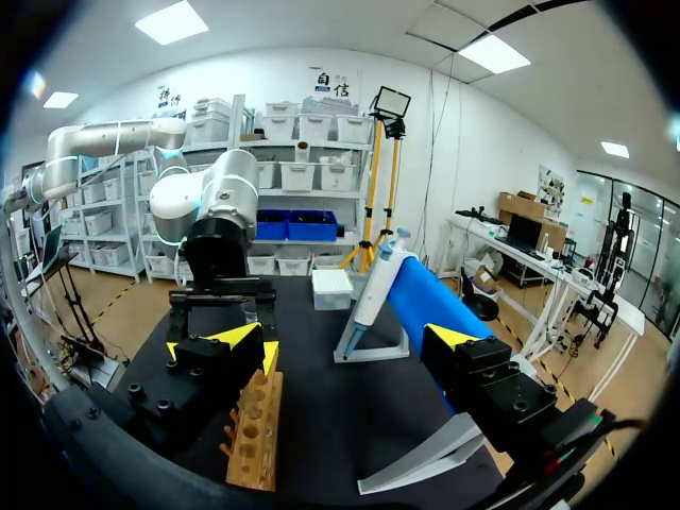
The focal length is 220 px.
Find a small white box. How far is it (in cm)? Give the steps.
Position in the image: (332, 284)
Edges: (313, 290), (352, 290)
Size in the image = 352 - 313 = 39 px
Actual size ≈ 10.2 cm
Depth = focal length * actual size / size in the image = 220 * 10.2 / 39 = 57.5 cm
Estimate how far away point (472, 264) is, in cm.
244.0
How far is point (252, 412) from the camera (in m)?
0.214
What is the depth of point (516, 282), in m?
2.502
